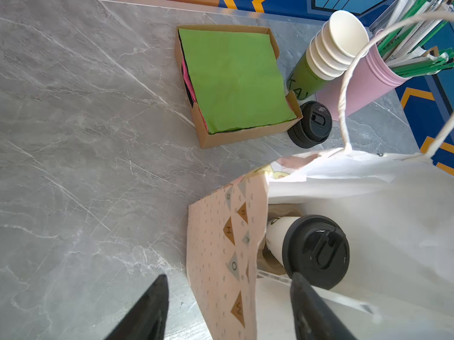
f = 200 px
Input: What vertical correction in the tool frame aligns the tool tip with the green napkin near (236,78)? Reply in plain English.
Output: For the arm to point straight at the green napkin near (236,78), its up/down shift in the gripper's own frame is 6.8 centimetres up.
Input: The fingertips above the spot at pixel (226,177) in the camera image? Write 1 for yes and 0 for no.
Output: 0.
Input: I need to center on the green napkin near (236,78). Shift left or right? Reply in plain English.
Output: From the hand's current position, the green napkin near (236,78) is to the right.
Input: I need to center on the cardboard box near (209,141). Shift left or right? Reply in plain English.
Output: From the hand's current position, the cardboard box near (209,141) is to the left.
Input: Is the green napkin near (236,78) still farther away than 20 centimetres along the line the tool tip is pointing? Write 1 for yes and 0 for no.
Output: 1
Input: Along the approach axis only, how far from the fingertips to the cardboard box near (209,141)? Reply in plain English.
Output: Projected onto the approach axis, the distance from the fingertips to the cardboard box near (209,141) comes to 27.6 centimetres.
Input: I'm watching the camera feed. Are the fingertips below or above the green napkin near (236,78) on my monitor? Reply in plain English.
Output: In the 2D image, the fingertips are below the green napkin near (236,78).
